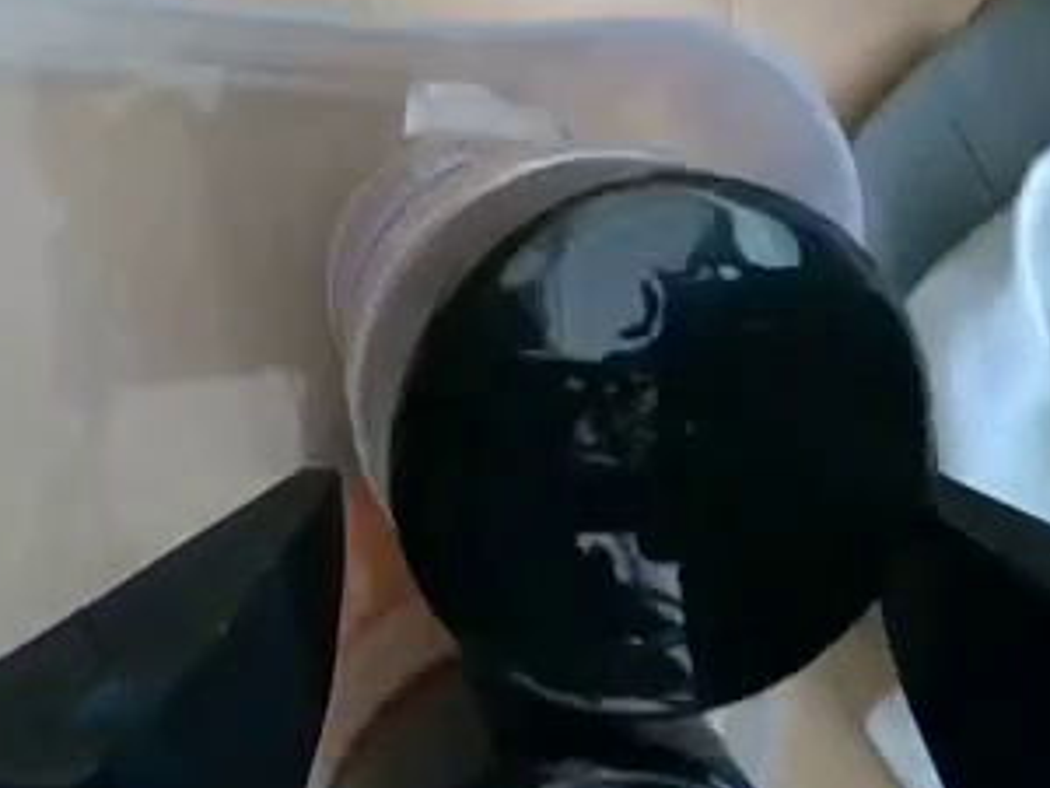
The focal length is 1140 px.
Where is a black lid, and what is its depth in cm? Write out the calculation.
Location: (663, 450)
Opposite edges: (413, 570), (905, 324)
Size in the image = √((905 − 413)² + (570 − 324)²) = 550 px
Physical size ≈ 4.2 cm
Depth = focal length × physical size / size in the image = 1140 × 4.2 / 550 = 8.7 cm
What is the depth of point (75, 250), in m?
0.19
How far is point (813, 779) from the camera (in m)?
0.23
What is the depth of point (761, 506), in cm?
8.8
